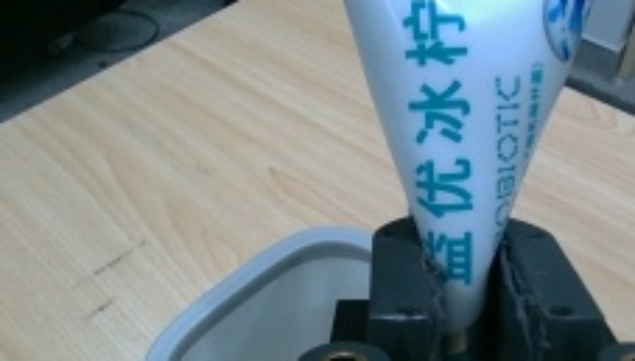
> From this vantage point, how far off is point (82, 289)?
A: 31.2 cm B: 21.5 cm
A
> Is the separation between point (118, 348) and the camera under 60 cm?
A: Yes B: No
A
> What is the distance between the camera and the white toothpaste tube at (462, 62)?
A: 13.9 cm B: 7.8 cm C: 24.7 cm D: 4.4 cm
B
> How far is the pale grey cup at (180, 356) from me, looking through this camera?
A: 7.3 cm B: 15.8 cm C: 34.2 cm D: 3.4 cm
B
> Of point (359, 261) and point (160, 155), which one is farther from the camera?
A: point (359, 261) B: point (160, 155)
B
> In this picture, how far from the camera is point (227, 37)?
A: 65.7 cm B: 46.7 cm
B
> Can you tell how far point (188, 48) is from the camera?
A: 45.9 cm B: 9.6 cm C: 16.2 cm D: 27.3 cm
A
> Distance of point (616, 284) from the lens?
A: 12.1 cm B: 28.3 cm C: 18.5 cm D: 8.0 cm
B
